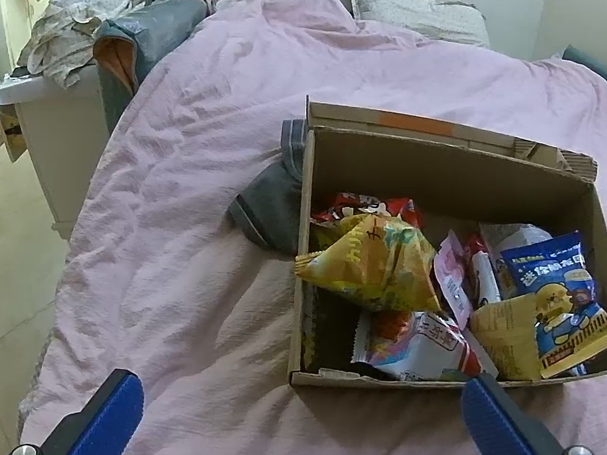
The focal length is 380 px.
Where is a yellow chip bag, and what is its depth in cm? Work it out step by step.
Location: (378, 264)
Edge pixels: (367, 307), (369, 213)
Span in the image = sqrt((369 - 367)**2 + (307 - 213)**2) = 94 px
Real span ~ 5.9 cm
Distance from the camera = focal length * real span / span in the image = 380 * 5.9 / 94 = 23.9 cm
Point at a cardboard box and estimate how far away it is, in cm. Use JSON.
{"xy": [463, 176], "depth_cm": 30.7}
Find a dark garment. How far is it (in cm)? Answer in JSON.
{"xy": [266, 206], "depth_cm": 38.5}
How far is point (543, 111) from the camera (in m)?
0.760
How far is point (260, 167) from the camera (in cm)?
46.8
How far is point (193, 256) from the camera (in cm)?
36.6
